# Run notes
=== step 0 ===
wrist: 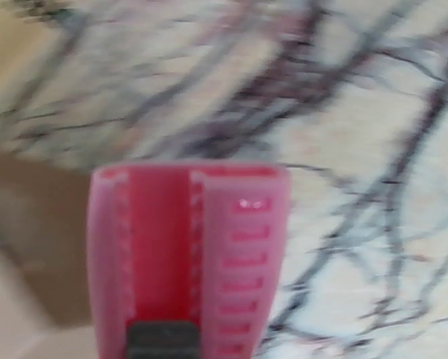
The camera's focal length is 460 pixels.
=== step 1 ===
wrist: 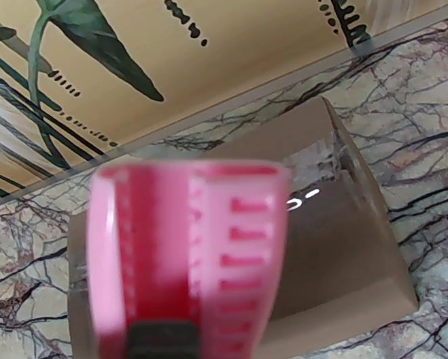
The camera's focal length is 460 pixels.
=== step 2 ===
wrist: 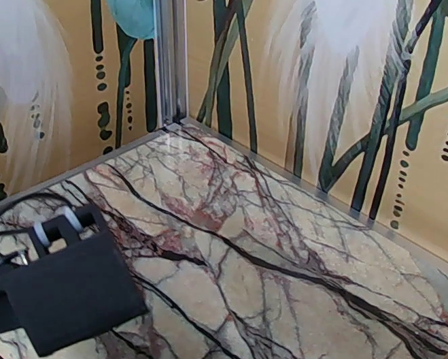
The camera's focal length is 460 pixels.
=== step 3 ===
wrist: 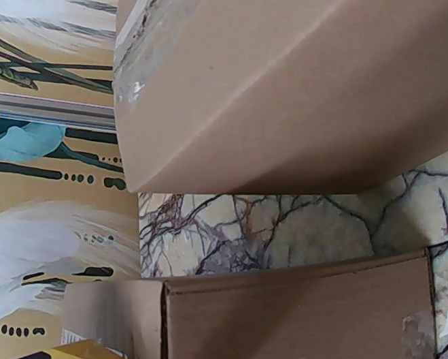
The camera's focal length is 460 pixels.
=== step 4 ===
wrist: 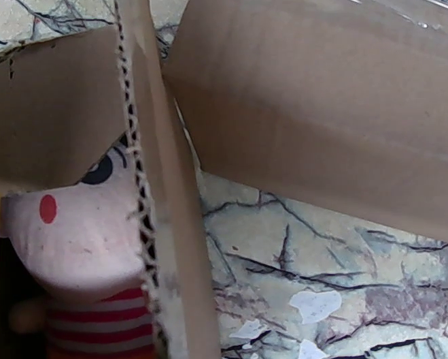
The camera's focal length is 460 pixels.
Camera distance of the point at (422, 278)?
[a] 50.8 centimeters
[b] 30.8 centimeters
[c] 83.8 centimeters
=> [b] 30.8 centimeters
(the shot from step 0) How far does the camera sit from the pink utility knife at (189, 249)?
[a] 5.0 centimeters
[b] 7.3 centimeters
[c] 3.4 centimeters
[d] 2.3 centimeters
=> [b] 7.3 centimeters
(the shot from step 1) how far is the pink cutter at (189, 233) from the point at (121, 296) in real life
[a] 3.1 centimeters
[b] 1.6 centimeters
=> [b] 1.6 centimeters
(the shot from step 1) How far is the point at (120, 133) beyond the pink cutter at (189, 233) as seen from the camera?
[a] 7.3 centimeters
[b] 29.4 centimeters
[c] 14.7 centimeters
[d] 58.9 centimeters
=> [d] 58.9 centimeters
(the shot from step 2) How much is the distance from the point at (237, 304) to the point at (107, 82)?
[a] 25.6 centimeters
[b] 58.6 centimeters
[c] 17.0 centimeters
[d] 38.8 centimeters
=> [d] 38.8 centimeters
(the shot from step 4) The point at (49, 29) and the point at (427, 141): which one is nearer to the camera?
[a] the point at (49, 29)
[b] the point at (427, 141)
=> [b] the point at (427, 141)
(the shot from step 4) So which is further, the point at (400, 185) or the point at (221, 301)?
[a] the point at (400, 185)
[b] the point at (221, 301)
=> [b] the point at (221, 301)
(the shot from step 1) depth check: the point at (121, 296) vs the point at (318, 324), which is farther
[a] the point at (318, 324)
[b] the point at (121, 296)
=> [a] the point at (318, 324)
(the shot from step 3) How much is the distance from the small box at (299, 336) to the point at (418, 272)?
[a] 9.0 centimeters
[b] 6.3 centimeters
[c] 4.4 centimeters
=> [a] 9.0 centimeters
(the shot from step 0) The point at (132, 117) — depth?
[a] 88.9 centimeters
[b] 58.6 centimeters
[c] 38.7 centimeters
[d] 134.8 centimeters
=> [c] 38.7 centimeters
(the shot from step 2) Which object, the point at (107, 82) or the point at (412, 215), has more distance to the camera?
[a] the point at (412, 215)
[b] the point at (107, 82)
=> [b] the point at (107, 82)
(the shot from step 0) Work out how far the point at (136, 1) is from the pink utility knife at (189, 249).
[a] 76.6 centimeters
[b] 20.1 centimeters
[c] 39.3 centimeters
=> [c] 39.3 centimeters
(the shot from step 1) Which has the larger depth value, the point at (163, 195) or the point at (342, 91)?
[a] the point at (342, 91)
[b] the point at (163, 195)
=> [a] the point at (342, 91)
